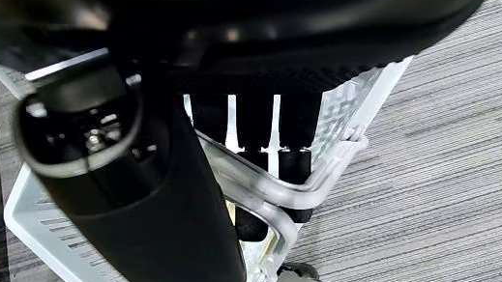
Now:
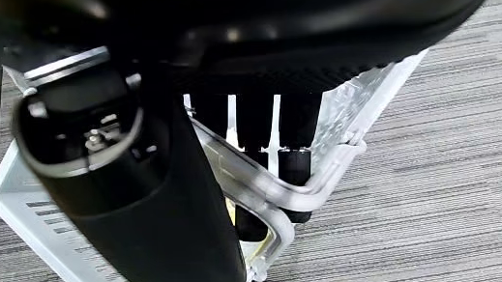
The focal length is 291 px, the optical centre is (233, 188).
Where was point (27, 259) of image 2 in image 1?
[45, 273]
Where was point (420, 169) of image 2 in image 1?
[432, 131]
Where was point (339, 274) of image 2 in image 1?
[359, 249]
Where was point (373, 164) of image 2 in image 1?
[383, 132]
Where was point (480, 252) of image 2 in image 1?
out of view
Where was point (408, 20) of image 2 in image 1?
on the gripper
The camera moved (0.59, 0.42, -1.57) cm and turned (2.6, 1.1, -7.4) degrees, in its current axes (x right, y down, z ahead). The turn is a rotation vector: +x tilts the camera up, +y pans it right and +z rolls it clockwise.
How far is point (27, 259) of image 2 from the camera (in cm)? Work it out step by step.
In image 1: (45, 273)
Lens distortion: small
Corrected for the turn = (45, 273) rotated by (-2.6, -1.1, 7.4) degrees = (24, 263)
Disparity in y = 263 - 259 = 4 px, too small to triangulate
Depth: about 67.1 cm
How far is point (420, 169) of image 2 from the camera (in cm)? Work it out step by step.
In image 1: (432, 131)
Lens distortion: small
Corrected for the turn = (432, 131) rotated by (-2.6, -1.1, 7.4) degrees = (428, 170)
Disparity in x = 428 - 420 = 8 px, too small to triangulate
Depth: about 63.6 cm
